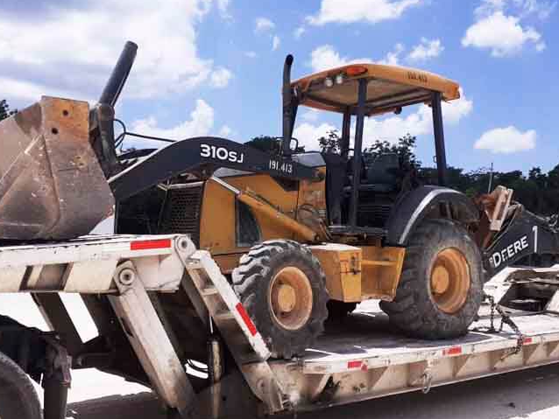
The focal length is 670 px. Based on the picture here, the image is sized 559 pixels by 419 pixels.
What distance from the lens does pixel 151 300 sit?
438 cm

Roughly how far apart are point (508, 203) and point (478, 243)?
0.59 m

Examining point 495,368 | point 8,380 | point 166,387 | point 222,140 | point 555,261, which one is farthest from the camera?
point 555,261

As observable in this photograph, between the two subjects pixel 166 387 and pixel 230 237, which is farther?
pixel 230 237

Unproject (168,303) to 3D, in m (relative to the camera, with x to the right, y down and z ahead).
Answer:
(-0.81, 0.69, 4.91)

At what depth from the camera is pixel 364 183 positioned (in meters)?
6.91

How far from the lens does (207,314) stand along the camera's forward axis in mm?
4591

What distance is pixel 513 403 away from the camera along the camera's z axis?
6.49m

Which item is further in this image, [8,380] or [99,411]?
[99,411]

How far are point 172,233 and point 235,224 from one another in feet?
1.91

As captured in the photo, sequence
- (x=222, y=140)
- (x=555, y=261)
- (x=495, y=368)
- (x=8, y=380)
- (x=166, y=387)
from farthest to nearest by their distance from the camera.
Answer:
(x=555, y=261) > (x=495, y=368) > (x=222, y=140) > (x=166, y=387) > (x=8, y=380)

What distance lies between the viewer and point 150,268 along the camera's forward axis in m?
4.07

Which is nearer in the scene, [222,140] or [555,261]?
[222,140]

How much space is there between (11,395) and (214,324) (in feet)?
4.87

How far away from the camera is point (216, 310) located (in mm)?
4484

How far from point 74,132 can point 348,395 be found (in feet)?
9.28

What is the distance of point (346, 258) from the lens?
18.5 ft

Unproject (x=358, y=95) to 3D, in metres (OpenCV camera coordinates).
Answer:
(0.76, -1.09, 6.41)

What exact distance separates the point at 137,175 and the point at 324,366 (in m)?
1.90

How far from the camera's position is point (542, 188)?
96.1 feet

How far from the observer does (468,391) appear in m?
6.96

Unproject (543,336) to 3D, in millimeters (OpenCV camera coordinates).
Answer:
(2641, 1270, 6698)

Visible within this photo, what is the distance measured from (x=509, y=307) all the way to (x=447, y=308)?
3.00 m
